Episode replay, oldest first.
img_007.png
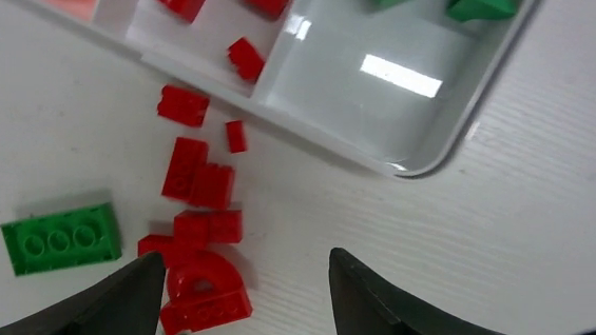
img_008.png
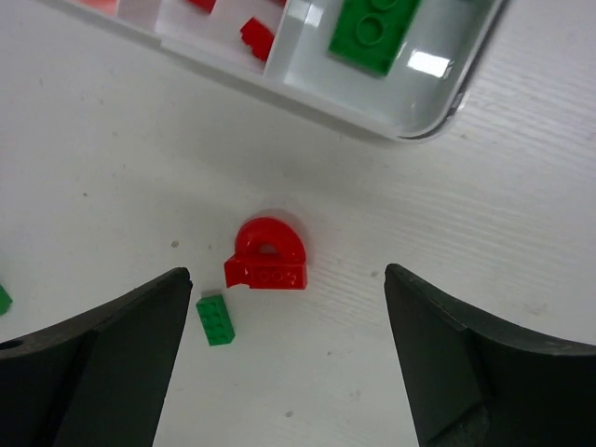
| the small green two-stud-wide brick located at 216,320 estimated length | 0.033 meters. |
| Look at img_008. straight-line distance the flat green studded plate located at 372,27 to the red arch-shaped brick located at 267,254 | 0.131 meters. |
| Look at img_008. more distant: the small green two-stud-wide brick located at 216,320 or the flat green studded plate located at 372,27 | The small green two-stud-wide brick. |
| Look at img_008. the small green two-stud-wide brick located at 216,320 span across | 0.018 meters. |
